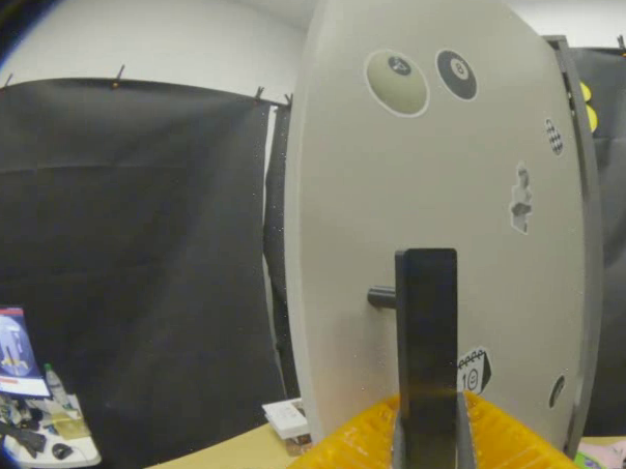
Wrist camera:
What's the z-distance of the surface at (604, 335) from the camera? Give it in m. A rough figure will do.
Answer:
Maybe 0.65m.
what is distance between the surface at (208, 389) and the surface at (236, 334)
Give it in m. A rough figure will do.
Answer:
Looks like 0.28m.
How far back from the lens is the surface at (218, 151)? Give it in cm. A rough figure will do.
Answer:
That's 132cm.
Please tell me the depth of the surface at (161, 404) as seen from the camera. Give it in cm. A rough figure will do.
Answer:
I'd estimate 105cm.
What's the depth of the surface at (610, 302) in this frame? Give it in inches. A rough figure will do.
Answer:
I'd say 26in.
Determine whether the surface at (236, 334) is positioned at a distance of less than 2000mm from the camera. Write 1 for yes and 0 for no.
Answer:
1
